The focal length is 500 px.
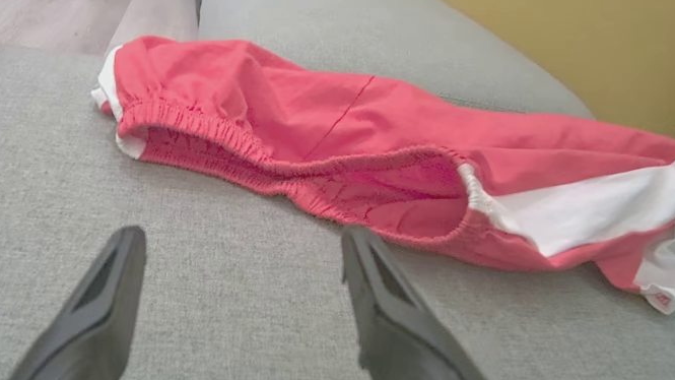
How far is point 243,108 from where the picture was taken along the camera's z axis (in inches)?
10.63

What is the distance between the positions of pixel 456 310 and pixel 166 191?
14.9cm

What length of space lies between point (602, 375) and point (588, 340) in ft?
0.06

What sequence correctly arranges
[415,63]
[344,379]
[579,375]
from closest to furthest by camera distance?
1. [344,379]
2. [579,375]
3. [415,63]

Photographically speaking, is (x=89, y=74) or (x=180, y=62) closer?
(x=180, y=62)

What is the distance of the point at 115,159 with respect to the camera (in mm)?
253

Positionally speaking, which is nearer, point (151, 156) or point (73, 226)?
point (73, 226)

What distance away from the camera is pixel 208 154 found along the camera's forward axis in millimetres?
260

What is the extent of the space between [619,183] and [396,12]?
0.66 metres

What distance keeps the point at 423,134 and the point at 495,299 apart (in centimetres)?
9.6

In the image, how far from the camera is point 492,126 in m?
0.31

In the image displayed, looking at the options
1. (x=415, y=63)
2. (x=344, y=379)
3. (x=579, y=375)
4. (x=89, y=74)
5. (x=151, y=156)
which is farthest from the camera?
(x=415, y=63)

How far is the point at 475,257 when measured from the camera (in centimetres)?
25.6

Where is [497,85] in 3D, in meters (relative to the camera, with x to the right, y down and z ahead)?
(0.216, -0.143, 0.736)

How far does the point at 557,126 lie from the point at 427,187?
9.6cm

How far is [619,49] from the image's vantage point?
2.830ft

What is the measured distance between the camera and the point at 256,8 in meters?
0.76

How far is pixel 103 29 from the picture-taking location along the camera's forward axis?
4.837ft

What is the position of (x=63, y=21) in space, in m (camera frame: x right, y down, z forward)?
(-0.856, -0.536, 1.443)

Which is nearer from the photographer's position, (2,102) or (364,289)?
(364,289)

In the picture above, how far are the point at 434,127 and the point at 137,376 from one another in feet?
0.69

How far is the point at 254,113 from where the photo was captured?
10.88 inches

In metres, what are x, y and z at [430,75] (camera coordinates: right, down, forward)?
(0.120, -0.150, 0.691)
